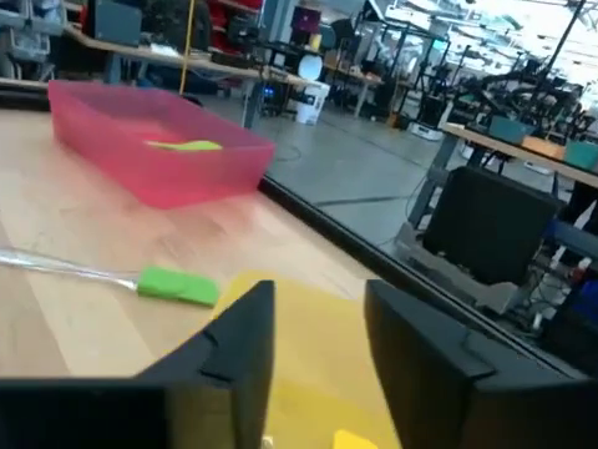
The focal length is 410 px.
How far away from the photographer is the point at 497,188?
2266mm

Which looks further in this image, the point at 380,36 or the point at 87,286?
the point at 380,36

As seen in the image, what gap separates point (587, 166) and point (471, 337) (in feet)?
8.124

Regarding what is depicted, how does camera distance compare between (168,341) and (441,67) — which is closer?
(168,341)

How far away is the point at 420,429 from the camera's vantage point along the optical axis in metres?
0.075

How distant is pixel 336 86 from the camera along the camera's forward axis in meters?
5.328

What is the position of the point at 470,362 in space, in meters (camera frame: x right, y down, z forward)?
(0.027, 0.021, 0.064)

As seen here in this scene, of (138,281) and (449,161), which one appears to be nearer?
(138,281)

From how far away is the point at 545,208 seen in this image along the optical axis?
6.964 feet

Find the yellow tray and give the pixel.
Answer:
[303,362]

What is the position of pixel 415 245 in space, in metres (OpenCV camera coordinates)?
(0.760, 0.136, 2.692)

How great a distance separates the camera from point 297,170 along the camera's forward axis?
342.7 cm

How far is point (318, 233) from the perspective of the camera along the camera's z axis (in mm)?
482

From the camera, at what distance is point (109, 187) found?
0.418m

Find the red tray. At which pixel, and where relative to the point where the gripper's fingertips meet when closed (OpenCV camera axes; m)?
(160,168), offset (-0.141, -0.074, 0.280)

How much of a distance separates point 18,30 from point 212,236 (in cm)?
202.9

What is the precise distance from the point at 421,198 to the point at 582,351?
4.258ft

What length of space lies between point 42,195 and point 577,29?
4752 mm

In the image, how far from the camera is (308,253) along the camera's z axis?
43.0 cm
